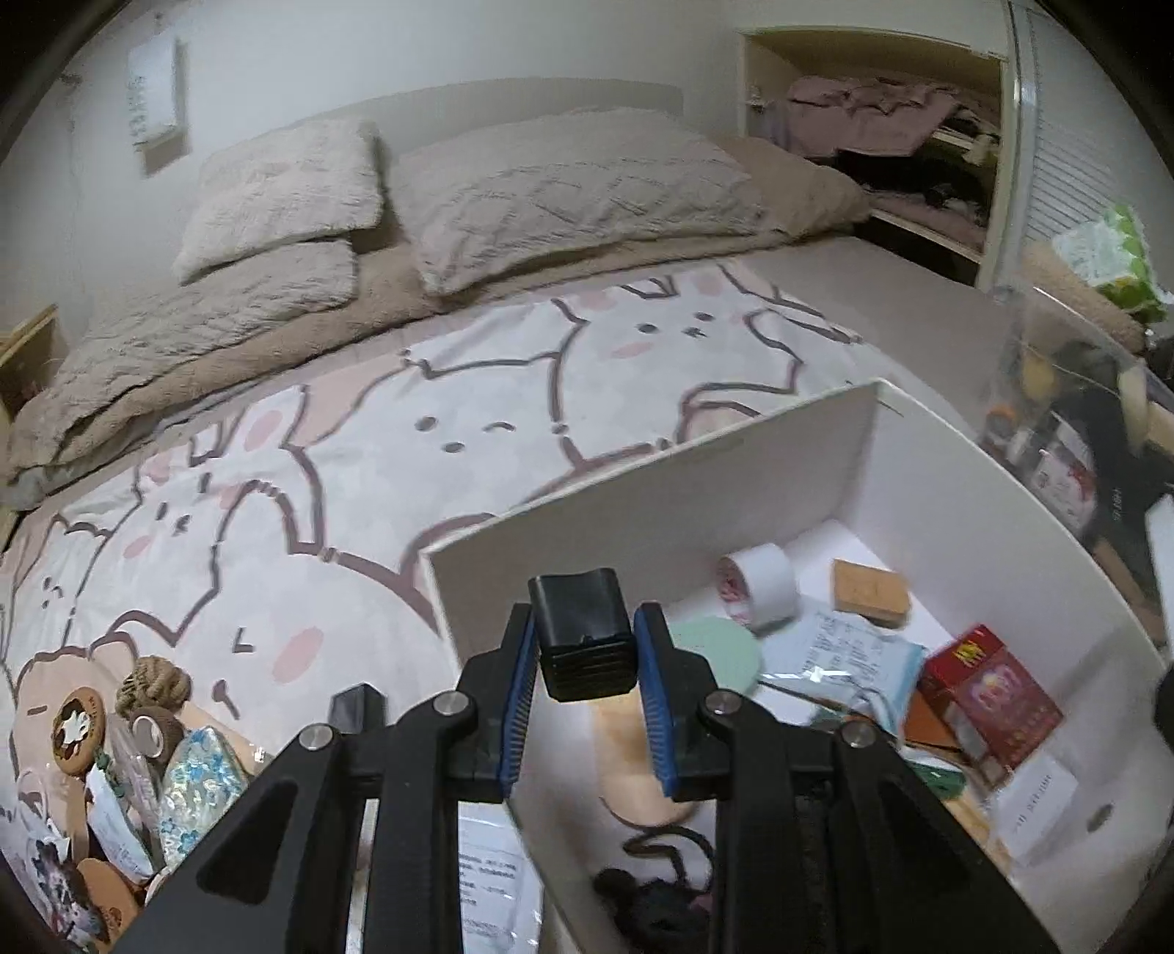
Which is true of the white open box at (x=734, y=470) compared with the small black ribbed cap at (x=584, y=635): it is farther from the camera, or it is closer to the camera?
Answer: Farther
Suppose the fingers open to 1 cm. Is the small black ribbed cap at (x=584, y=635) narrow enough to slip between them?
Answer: No
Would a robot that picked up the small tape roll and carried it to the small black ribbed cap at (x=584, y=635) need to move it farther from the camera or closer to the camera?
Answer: Closer
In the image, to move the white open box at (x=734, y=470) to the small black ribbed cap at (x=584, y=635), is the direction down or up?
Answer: Down
